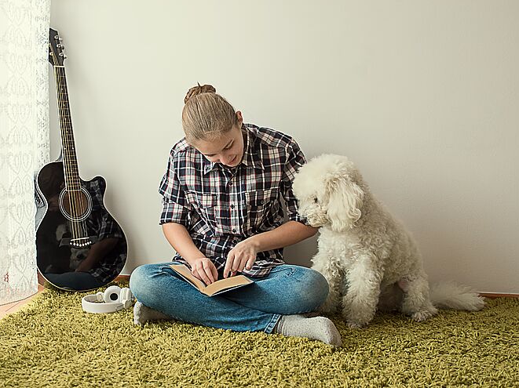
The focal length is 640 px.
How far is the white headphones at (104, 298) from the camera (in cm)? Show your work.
Endpoints: (81, 308), (132, 293)
Actual span ≈ 19.3 cm
Span in the image = √((132 − 81)² + (308 − 293)²) = 53 px
Depth = focal length × actual span ÷ span in the image = 640 × 19.3 ÷ 53 = 233.1 cm
